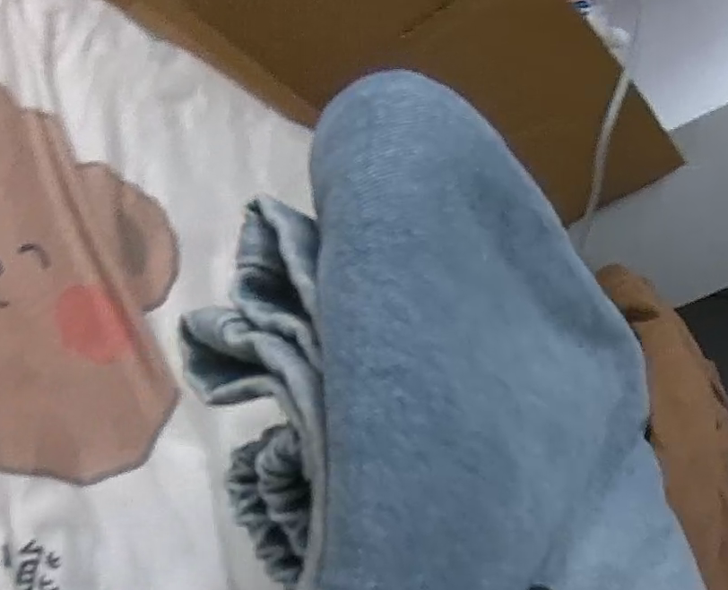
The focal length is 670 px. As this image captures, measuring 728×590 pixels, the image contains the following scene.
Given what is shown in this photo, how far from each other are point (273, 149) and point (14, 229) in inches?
8.07

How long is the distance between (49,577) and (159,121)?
25.8cm

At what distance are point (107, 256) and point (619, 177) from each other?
0.436 m

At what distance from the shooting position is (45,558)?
0.698ft

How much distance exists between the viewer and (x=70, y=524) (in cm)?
22.8

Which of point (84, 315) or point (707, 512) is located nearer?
point (84, 315)

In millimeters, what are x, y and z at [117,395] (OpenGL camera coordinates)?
(-108, -40, -270)

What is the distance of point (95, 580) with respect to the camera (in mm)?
223

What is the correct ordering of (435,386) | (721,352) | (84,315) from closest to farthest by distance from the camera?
(435,386) → (84,315) → (721,352)

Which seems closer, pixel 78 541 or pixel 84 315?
pixel 78 541

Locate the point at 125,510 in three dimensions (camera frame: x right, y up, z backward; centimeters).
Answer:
(-9.9, -8.4, -24.8)

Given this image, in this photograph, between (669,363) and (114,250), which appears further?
(669,363)

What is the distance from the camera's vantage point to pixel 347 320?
4.34 inches

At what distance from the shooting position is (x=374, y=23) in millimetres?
490

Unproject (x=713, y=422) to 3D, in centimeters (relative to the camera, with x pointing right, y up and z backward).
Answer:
(29.5, -9.7, -49.3)

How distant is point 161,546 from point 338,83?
396 mm

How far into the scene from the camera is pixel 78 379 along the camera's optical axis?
25.9 cm

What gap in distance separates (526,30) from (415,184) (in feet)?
1.370

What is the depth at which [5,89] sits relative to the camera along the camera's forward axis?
289 millimetres

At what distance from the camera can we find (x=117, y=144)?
335 mm

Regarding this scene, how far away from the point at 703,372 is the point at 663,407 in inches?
4.65

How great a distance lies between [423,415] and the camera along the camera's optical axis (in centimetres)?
10.6

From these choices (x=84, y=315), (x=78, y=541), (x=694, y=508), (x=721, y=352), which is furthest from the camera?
(x=721, y=352)
